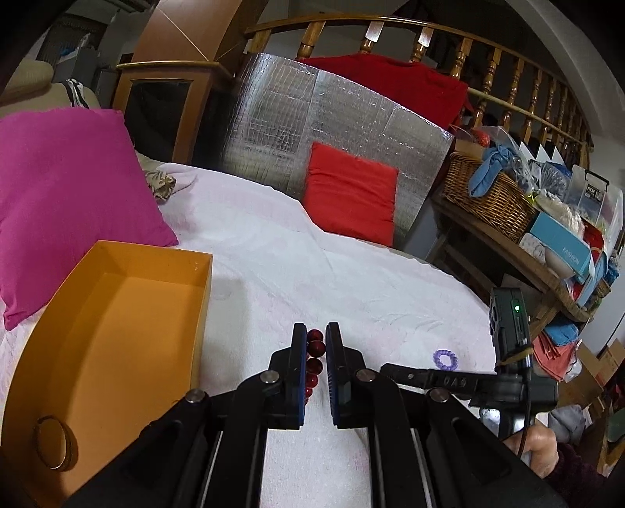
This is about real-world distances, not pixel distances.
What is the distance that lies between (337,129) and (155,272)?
91.7 cm

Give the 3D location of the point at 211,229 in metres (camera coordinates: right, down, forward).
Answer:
(-0.241, -0.092, 0.535)

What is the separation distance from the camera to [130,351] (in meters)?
0.207

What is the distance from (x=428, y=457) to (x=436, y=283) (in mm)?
743

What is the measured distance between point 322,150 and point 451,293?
2.440ft

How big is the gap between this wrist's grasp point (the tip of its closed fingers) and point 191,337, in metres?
0.206

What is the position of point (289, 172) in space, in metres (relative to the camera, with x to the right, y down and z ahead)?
(-0.098, -0.428, 1.007)

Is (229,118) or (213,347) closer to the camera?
(213,347)

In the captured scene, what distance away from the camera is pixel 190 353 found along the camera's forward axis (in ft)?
0.802

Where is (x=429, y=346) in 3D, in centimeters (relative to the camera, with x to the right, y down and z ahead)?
(22.2, 14.7, 39.8)

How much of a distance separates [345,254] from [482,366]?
1.476 feet

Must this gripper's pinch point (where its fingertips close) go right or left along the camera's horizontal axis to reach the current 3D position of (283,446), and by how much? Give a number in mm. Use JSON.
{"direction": "left", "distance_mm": 28}

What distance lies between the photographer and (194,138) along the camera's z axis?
2.297 feet

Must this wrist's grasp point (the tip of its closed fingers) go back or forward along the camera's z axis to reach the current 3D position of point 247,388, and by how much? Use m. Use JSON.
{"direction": "back", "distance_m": 0.058}

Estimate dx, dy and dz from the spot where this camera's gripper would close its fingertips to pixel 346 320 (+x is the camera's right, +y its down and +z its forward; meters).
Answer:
(0.059, 0.053, 0.267)

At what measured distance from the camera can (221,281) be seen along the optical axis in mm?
374

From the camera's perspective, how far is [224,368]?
0.813ft

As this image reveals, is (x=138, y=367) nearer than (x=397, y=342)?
Yes

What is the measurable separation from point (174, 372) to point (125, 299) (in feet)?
0.468

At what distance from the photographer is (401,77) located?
2.565ft

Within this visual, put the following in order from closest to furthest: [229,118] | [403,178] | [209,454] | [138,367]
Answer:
[209,454] → [138,367] → [229,118] → [403,178]

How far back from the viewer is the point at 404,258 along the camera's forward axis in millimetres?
792

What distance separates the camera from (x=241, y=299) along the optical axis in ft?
1.166

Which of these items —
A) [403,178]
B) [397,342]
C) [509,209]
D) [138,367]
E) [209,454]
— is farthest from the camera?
[403,178]

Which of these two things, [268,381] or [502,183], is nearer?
[268,381]

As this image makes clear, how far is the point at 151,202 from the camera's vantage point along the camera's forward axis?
1.268 feet

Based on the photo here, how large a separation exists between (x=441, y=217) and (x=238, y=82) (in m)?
1.214
